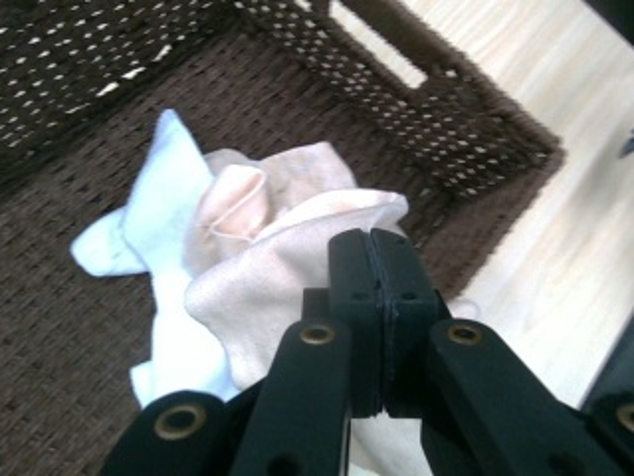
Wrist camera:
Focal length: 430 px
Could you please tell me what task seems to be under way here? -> Probably picking up or placing cloths
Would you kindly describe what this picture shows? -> A black gripper is positioned over pale, crumpled fabric in a dark brown woven basket, which rests on a light wood-look surface.
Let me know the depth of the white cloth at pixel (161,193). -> Around 10.8 inches
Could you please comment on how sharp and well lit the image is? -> Brightly lit but slightly soft and grainy
